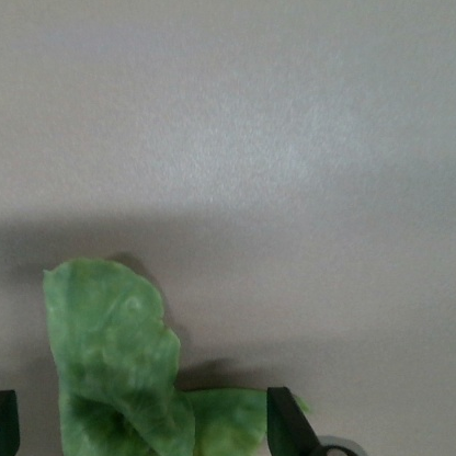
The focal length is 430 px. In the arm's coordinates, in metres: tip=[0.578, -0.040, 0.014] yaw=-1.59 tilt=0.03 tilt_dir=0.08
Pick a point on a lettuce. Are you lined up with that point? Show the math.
Lettuce: pixel (126, 402)
Going straight down, the gripper lands at: (143, 390)
Offset right in the picture ~ -0.007 m
Offset up in the picture ~ -0.004 m
Picture right, in the arm's axes = (cos(yaw), sin(yaw)) = (cos(-1.59), sin(-1.59)) = (-0.019, -1.000)
Picture up, in the arm's axes = (-sin(yaw), cos(yaw)) = (1.000, -0.019)
Move = offset right * picture right + offset up * picture up = -0.007 * (-0.019, -1.000) + (-0.004) * (1.000, -0.019) = (-0.004, 0.007) m
Goal = tip + move = (0.578, -0.040) + (-0.004, 0.007) = (0.574, -0.033) m
Distance to move = sqrt((-0.004)**2 + 0.007**2) = 0.008 m
Lined up (within 0.02 m)? 0.008 < 0.02, so yes
